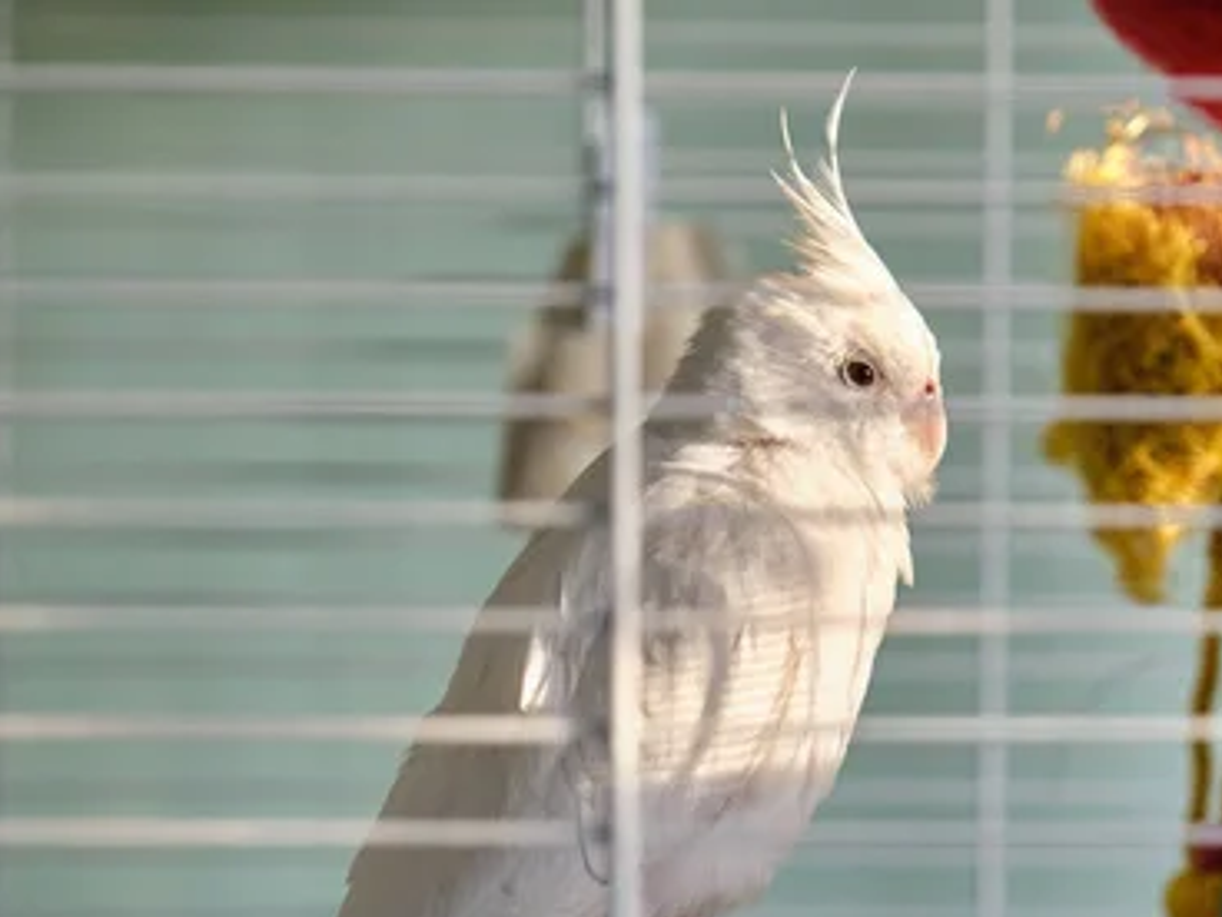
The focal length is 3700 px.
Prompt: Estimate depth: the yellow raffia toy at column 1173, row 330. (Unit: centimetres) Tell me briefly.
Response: Estimated at 77.2 cm.

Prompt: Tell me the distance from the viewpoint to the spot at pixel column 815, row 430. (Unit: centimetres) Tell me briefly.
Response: Roughly 75.0 cm.

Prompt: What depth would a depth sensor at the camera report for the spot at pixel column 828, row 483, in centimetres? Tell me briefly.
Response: About 75.2 cm from the camera.

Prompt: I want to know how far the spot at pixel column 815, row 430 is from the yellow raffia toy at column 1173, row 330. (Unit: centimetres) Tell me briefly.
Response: approx 8.1 cm

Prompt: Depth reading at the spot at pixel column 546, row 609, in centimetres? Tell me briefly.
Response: It's about 72.6 cm away.

